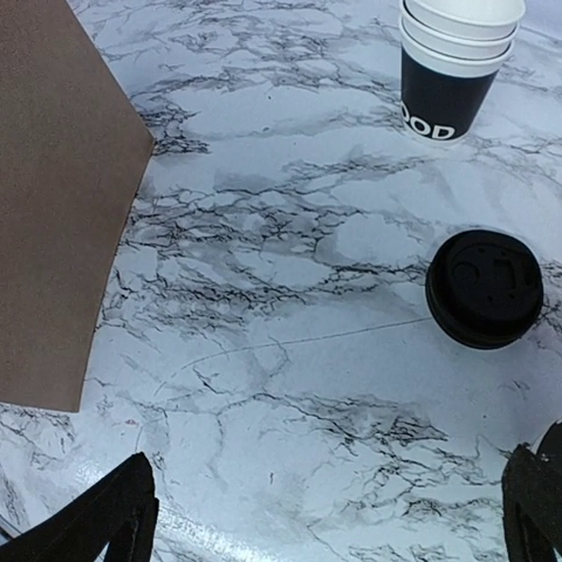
In the tool frame, the up-or-down offset from the tool line to the brown bag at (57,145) is 7.1 cm up.
Measured against the claw, the brown bag lies left.
Relative to the end effector, the black lid at (484,283) falls on the right.
The gripper's remaining advance to be level with the black lid at (484,283) is 17.1 cm.
